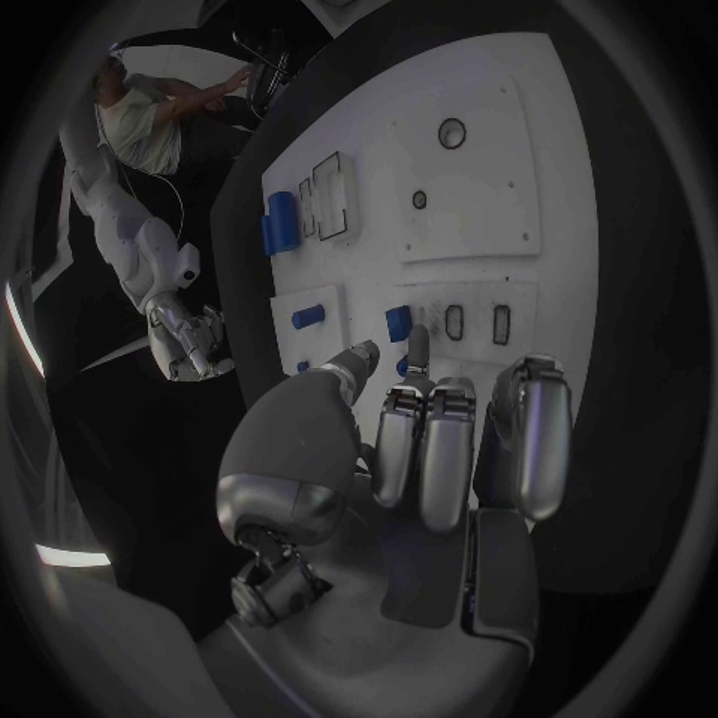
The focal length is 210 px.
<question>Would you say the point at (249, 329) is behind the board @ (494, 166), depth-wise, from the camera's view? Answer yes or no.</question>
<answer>Yes</answer>
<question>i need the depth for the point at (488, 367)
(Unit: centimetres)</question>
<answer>Roughly 14.4 cm from the viewpoint.</answer>
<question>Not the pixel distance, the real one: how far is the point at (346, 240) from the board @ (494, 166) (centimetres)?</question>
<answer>About 13.9 cm.</answer>
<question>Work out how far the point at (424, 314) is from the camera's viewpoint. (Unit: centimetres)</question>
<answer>Its depth is about 15.9 cm.</answer>
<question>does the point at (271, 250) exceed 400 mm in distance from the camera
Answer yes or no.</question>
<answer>No</answer>
